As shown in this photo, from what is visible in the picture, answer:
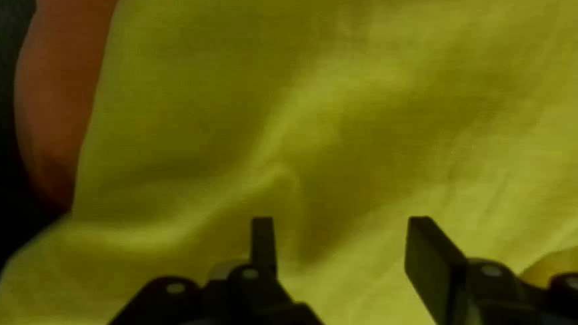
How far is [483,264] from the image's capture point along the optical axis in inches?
5.23

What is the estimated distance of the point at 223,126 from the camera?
189 millimetres

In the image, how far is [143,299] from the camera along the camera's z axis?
0.359 feet

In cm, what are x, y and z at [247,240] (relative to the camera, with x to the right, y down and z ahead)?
(-1.6, 3.0, 18.7)

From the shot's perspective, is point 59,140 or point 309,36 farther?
point 59,140

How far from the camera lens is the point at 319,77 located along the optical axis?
18.6 cm

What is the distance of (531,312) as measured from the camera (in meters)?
0.103

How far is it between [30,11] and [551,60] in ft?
1.386

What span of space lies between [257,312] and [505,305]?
53 mm

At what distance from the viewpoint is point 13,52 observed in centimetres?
43.5

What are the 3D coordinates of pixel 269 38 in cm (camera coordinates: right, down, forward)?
(-0.8, -4.7, 18.8)

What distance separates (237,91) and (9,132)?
353 mm

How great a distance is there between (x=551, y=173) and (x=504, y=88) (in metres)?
0.037

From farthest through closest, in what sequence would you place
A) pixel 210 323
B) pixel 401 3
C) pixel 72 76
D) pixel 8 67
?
pixel 8 67 > pixel 72 76 > pixel 401 3 > pixel 210 323

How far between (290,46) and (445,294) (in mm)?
103

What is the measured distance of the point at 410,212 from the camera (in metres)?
0.192

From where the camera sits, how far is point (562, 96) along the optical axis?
191mm

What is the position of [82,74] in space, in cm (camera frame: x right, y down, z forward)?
(-14.4, -6.2, 33.5)

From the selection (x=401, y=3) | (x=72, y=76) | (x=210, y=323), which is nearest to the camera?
(x=210, y=323)

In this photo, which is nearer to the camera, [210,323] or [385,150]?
[210,323]

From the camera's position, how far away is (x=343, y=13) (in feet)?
0.607

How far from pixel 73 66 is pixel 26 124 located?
0.068 metres
